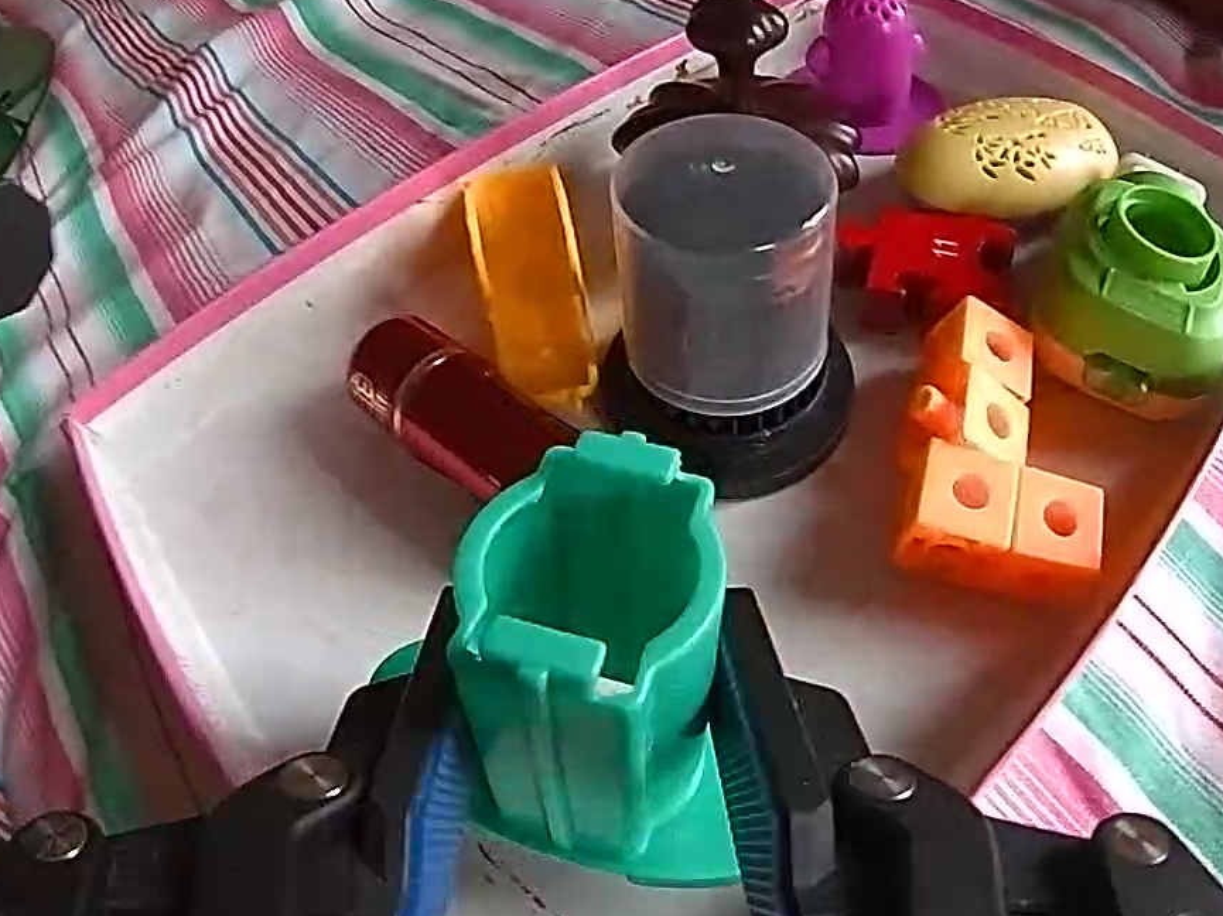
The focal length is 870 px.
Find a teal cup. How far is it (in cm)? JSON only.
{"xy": [580, 653], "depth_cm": 8.1}
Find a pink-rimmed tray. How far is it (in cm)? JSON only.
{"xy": [1126, 495], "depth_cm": 16.8}
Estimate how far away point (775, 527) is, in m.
0.178
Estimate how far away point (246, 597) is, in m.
0.180
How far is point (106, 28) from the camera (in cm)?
41.5
